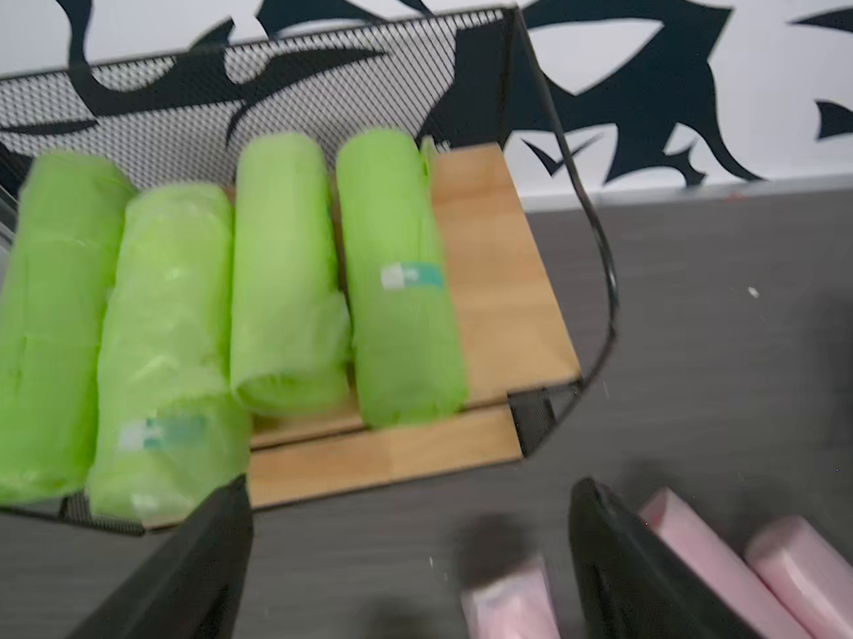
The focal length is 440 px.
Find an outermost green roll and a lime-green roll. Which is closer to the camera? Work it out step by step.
Outermost green roll: pixel (172, 448), depth ≈ 15.8 cm
Lime-green roll: pixel (291, 316), depth ≈ 18.0 cm
Comparison: 15.8 < 18.0
Closer: outermost green roll
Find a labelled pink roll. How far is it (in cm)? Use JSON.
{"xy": [805, 572], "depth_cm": 26.7}
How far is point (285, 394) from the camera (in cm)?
18.4
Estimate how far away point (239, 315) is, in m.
0.180
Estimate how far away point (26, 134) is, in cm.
40.5
